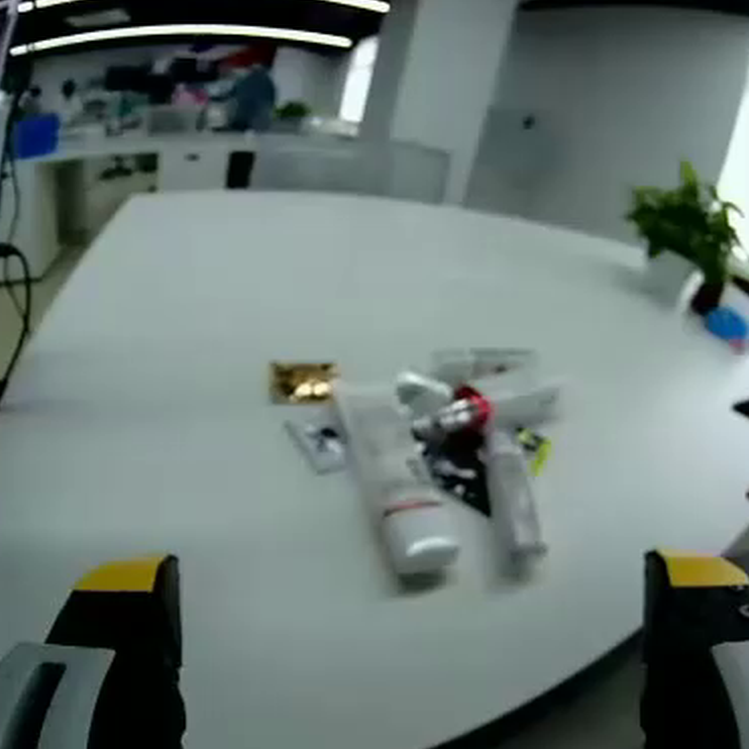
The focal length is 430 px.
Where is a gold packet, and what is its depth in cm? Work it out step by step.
Position in the image: (291, 382)
Edge pixels: (269, 382), (332, 382)
Size in pixels = 332 - 269 = 63 px
Physical size ≈ 5.7 cm
Distance = focal length × physical size / size in pixels = 430 × 5.7 / 63 = 38.9 cm
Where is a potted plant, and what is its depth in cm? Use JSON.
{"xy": [683, 223], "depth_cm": 89.7}
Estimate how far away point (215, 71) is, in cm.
347.3
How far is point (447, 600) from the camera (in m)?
0.232
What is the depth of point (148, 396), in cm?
32.2
